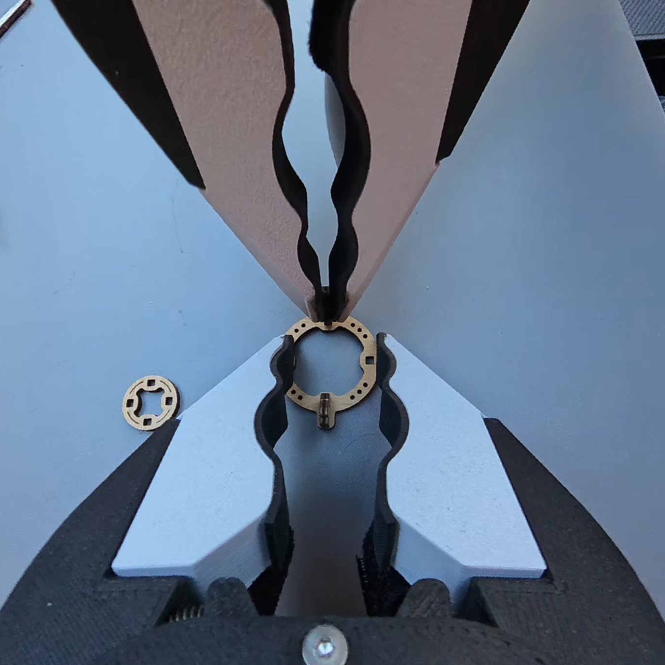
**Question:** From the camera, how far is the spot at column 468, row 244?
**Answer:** 171 millimeters from the camera.

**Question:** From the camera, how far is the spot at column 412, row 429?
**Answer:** 89 millimeters from the camera.

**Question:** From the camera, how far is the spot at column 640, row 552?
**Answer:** 121 millimeters from the camera.

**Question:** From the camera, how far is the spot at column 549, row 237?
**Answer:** 169 millimeters from the camera.

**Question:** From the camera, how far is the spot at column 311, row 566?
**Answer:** 127 millimeters from the camera.

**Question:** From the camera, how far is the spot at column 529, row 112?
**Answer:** 195 millimeters from the camera.

